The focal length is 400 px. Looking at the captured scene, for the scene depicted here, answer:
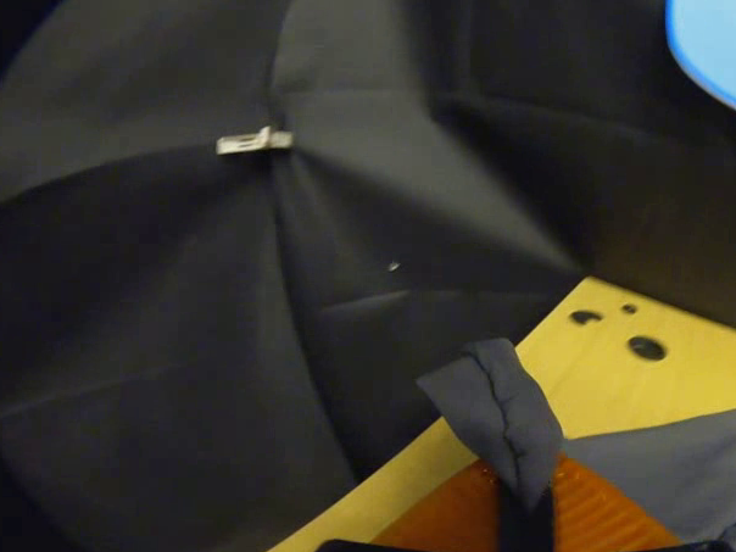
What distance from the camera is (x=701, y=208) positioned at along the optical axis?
305 mm

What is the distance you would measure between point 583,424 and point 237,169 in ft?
1.694

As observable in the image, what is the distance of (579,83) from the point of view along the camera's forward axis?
33.5cm

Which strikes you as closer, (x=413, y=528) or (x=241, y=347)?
(x=413, y=528)

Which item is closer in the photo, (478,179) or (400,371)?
(478,179)

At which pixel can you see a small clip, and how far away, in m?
(255,141), 0.468 m

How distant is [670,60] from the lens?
24.2cm

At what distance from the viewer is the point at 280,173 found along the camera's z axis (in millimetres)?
509

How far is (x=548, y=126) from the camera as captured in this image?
0.394 m

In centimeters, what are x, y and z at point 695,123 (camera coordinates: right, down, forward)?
(30.6, -18.6, 26.0)

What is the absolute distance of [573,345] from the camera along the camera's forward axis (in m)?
0.399

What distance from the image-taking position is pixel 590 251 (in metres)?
0.466

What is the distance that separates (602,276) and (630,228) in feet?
0.364

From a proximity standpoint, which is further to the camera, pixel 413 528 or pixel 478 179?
pixel 478 179

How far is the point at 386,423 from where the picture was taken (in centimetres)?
64.5

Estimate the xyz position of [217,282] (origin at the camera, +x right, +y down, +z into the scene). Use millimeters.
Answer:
(-209, 8, 505)

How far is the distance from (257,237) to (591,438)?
0.477m

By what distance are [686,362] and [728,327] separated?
0.126m
